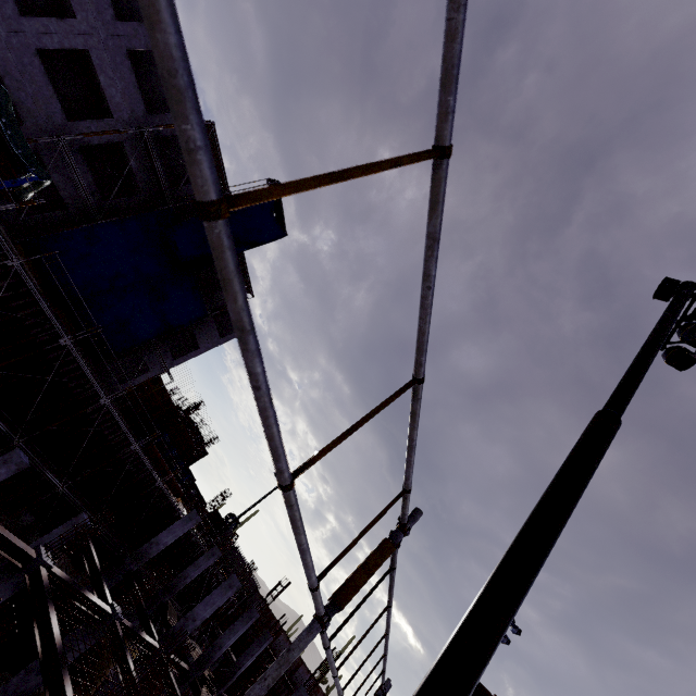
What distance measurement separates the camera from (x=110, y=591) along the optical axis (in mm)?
26781

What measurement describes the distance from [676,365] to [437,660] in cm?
883

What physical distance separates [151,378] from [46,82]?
18.3m

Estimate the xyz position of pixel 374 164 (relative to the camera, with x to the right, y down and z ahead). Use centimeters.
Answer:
(5, -31, 59)

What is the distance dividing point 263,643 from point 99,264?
27127mm

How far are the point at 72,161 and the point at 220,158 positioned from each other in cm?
790

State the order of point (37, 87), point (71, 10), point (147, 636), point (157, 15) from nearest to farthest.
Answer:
1. point (157, 15)
2. point (147, 636)
3. point (37, 87)
4. point (71, 10)

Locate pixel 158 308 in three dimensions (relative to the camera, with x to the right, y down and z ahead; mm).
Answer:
(-12789, -2675, 23453)

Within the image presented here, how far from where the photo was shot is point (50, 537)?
15766 millimetres

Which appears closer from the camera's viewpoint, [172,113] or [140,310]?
[172,113]

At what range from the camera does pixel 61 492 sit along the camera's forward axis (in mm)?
19203

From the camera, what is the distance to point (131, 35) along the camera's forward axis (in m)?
18.3

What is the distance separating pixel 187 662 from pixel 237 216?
2763 cm

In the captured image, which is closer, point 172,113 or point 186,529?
point 172,113

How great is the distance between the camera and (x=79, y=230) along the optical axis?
18.8 m

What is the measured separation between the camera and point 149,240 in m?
21.4

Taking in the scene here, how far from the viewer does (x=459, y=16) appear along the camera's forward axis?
58cm

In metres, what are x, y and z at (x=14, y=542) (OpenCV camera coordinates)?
(-9.31, 5.42, 9.72)

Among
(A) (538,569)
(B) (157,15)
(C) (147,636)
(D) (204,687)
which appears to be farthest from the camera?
(D) (204,687)

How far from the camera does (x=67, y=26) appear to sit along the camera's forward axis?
16672 millimetres

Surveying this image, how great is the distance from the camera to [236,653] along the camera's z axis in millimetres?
39188

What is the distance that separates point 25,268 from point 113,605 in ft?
46.7

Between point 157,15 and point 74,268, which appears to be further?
point 74,268
